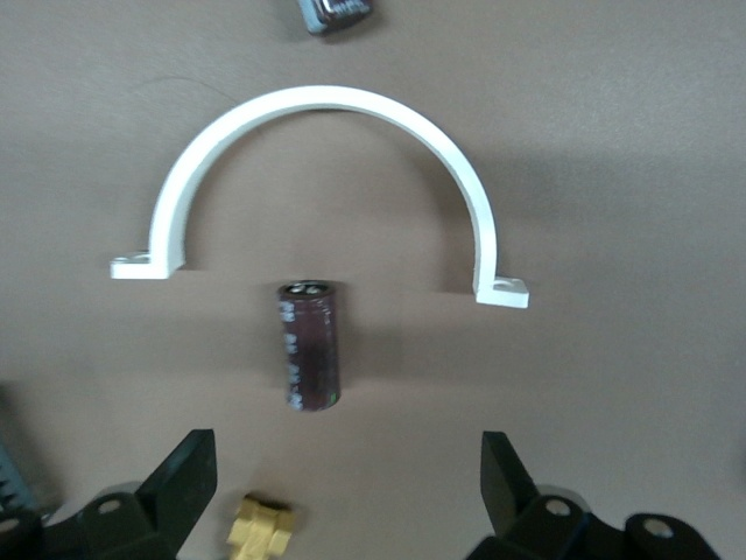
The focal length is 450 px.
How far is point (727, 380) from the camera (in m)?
0.27
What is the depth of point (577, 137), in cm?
22.0
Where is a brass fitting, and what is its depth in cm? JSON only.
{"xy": [259, 527], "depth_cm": 26.2}
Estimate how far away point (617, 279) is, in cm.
24.3
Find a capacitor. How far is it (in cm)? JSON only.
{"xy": [309, 347], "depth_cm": 21.8}
